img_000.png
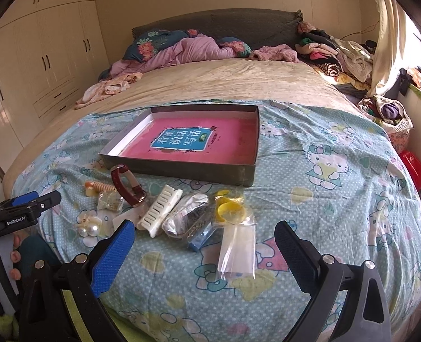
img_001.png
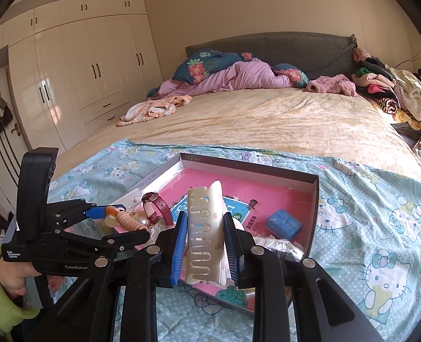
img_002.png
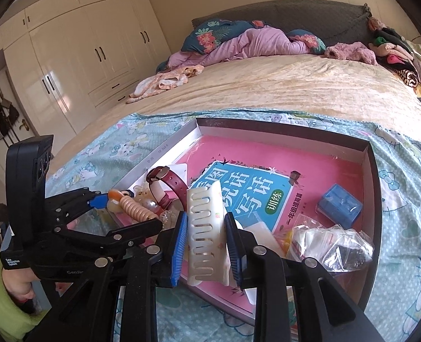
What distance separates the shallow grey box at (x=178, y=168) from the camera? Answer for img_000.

10.4in

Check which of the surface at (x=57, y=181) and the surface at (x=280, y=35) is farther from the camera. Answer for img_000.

the surface at (x=280, y=35)

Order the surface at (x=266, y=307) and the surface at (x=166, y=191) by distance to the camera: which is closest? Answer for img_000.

the surface at (x=266, y=307)

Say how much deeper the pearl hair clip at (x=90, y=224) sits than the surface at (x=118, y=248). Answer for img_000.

5.2in

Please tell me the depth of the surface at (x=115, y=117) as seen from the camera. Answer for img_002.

31.3in

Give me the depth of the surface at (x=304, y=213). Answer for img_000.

8.2in

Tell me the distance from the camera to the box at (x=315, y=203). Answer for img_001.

8.5in

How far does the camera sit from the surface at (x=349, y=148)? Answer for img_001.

14.4in

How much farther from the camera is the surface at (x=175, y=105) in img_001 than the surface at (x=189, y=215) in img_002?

40.4in

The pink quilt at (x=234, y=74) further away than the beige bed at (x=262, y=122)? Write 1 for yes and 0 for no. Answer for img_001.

1

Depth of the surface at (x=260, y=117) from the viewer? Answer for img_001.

25.1in

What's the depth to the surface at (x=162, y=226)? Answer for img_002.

6.1in

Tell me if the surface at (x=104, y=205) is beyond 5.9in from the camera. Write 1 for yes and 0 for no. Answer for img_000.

1

